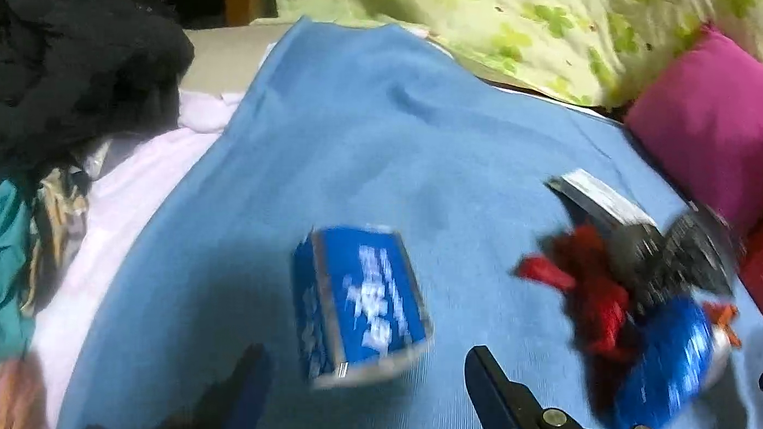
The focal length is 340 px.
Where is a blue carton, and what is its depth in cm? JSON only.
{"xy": [365, 327], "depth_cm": 17.5}
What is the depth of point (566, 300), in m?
0.232
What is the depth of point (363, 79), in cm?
41.4
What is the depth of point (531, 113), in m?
0.440
